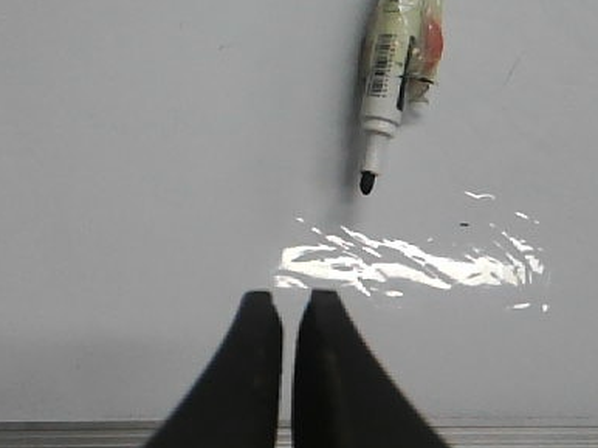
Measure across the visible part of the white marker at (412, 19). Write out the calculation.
Actual span ≈ 2.8 cm
Edge pixels: (374, 10), (443, 27)
Span in pixels = √((443 − 374)² + (27 − 10)²) = 71 px
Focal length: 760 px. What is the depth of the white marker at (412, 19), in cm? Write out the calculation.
Depth = focal length × actual span ÷ span in pixels = 760 × 2.8 ÷ 71 = 30.0 cm
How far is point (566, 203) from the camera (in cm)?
28.8
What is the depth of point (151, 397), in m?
0.260
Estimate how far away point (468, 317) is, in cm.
27.6
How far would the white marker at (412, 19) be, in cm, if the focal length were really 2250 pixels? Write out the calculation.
Depth = focal length × actual span ÷ span in pixels = 2250 × 2.8 ÷ 71 = 88.7 cm
